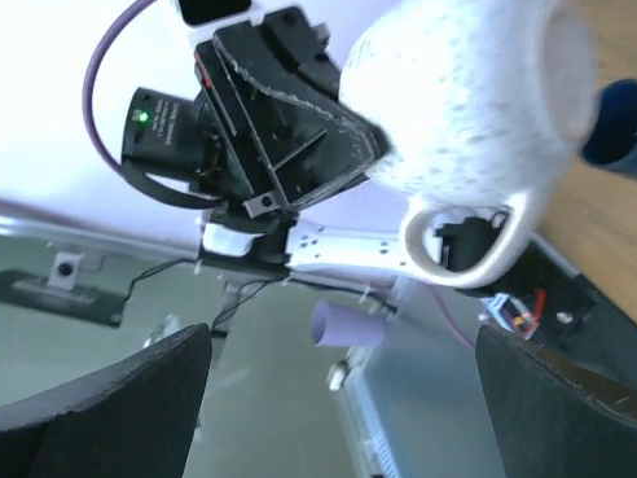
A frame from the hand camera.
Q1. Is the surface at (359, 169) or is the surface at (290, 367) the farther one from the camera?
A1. The surface at (290, 367).

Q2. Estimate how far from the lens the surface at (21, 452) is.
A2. About 2.6 in.

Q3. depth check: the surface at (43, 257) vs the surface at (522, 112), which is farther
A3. The surface at (43, 257).

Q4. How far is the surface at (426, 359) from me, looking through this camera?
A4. About 32.7 in.

